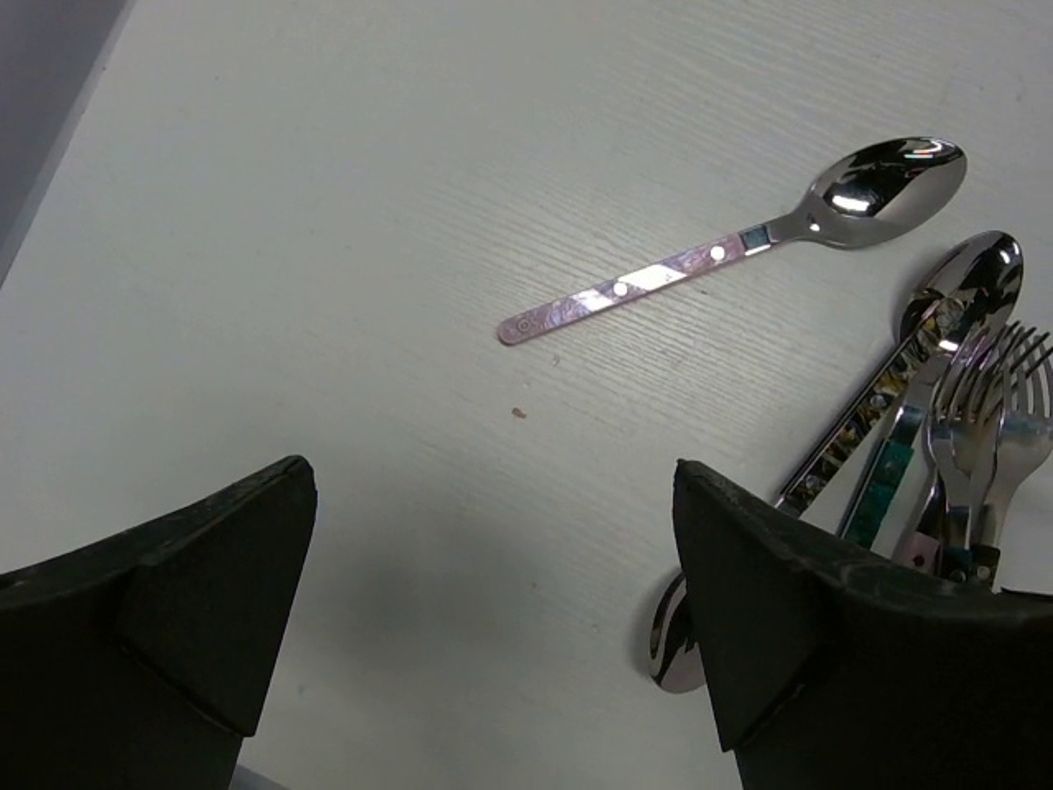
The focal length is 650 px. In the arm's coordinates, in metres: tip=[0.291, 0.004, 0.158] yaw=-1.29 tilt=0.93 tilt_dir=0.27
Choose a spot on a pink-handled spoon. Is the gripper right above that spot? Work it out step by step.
Pink-handled spoon: pixel (691, 272)
Where the gripper would land: (501, 452)
Error right in the image ~ 0.087 m
Error up in the image ~ 0.080 m
Image right, in the arm's axes = (cos(yaw), sin(yaw)) = (cos(-1.29), sin(-1.29)) = (0.277, -0.961)
Image up, in the arm's axes = (-sin(yaw), cos(yaw)) = (0.961, 0.277)
Move = error right * image right + error up * image up = 0.087 * (0.277, -0.961) + 0.080 * (0.961, 0.277) = (0.101, -0.061) m
Target = tip + move = (0.291, 0.004) + (0.101, -0.061) = (0.392, -0.057) m
Length of the move = sqrt(0.101**2 + (-0.061)**2) = 0.118 m
Lined up (within 0.02 m)? 0.118 >= 0.02, so no
